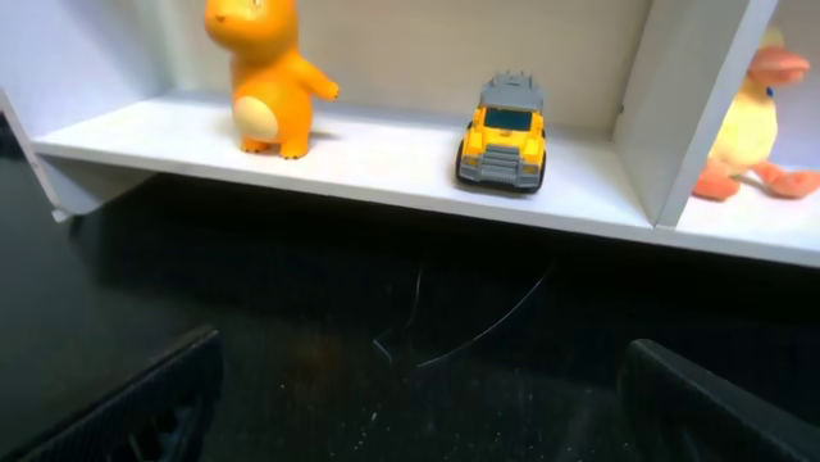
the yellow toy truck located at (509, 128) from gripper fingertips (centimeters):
23
